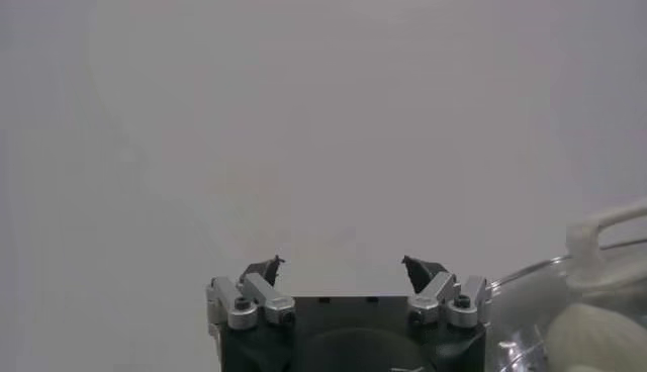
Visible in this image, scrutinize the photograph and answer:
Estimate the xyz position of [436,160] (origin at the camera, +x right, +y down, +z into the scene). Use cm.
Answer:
(17.5, -4.3, 52.3)

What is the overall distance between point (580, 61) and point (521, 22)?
11.5cm

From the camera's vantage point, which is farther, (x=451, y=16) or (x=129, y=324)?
(x=451, y=16)

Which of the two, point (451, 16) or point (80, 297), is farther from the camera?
point (451, 16)

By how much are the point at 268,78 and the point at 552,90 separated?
0.46 m

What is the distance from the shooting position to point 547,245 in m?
0.52

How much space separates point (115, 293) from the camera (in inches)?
18.99

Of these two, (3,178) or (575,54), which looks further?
(575,54)

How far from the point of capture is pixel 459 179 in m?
0.52

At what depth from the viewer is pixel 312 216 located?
1.664 feet

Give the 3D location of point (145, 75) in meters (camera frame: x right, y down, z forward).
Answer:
(-0.275, -0.171, 0.503)

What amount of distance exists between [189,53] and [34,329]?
18.33 inches

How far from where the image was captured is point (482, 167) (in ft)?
1.73

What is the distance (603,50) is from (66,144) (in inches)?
33.95

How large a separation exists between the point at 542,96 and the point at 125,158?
661 millimetres

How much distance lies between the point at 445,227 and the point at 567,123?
0.866 feet

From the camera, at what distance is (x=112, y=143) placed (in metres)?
0.50

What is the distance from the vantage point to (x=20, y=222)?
0.49 m

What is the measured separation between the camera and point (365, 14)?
1.733 feet

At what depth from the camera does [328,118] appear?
0.52 meters

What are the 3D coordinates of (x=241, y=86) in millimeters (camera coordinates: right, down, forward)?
(-129, -155, 511)
